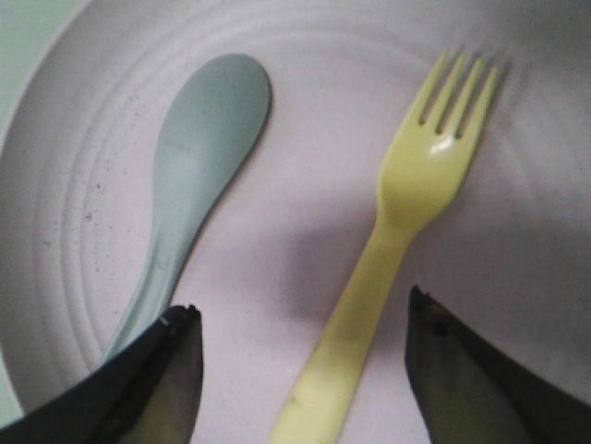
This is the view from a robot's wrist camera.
Gripper needs to go left or right to reach the fork near x=406, y=213?
Answer: Looks like right.
How far away is the plate near x=305, y=103 from the hand's fingertips? Round it.
Answer: Looks like 9 cm.
How far must the jaws travel forward to reach the level of the fork near x=406, y=213? Round it.
Answer: Approx. 5 cm.
